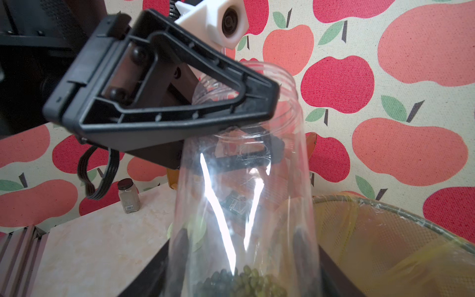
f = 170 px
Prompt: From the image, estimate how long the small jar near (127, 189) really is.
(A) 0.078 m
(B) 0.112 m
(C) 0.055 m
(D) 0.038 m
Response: B

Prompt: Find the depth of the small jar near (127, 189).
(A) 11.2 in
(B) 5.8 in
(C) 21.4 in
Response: C

